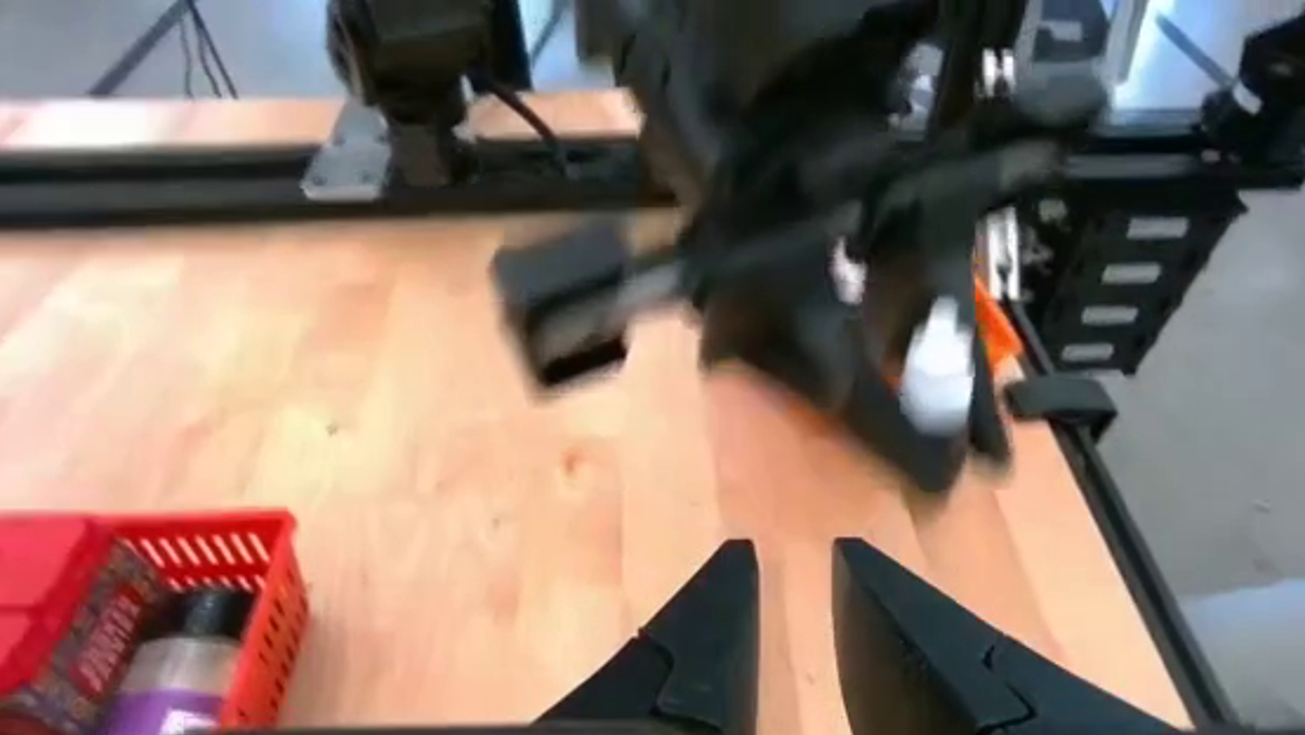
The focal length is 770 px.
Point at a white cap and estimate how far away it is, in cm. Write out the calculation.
Pixel: (938, 356)
Endpoints: (937, 300), (937, 434)
Size in pixels = 434 − 300 = 134 px
Physical size ≈ 3.6 cm
Distance from the camera = focal length × physical size / size in pixels = 770 × 3.6 / 134 = 20.7 cm
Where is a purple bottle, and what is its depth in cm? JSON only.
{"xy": [175, 684], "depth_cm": 26.4}
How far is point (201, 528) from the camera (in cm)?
29.8
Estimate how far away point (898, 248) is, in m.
0.207
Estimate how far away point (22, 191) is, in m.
0.510
